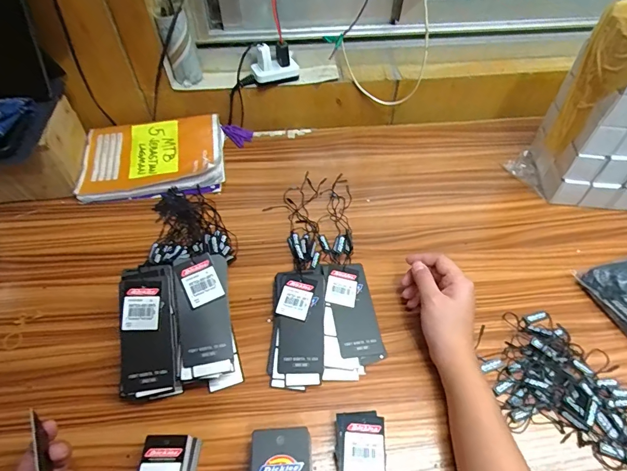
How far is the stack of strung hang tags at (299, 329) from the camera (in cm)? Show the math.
Endpoints: (297, 271), (295, 389)
Actual size ≈ 13.0 cm
Apparent size = √((297 - 295)² + (389 - 271)²) = 118 px
Focal length ≈ 390 px
Depth = focal length · actual size / apparent size = 390 · 13.0 / 118 = 43.0 cm
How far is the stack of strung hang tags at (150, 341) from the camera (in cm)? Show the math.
Endpoints: (144, 265), (151, 399)
Actual size ≈ 13.7 cm
Apparent size = √((151 - 144)² + (399 - 265)²) = 134 px
Depth = focal length · actual size / apparent size = 390 · 13.7 / 134 = 39.9 cm
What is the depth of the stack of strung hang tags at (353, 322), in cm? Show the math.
Endpoints: (352, 263), (354, 380)
Actual size ≈ 13.0 cm
Apparent size = √((354 - 352)² + (380 - 263)²) = 117 px
Depth = focal length · actual size / apparent size = 390 · 13.0 / 117 = 43.3 cm
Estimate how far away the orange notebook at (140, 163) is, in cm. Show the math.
Endpoints: (82, 166), (223, 151)
Actual size ≈ 21.4 cm
Apparent size = √((223 - 82)² + (166 - 151)²) = 142 px
Depth = focal length · actual size / apparent size = 390 · 21.4 / 142 = 58.8 cm
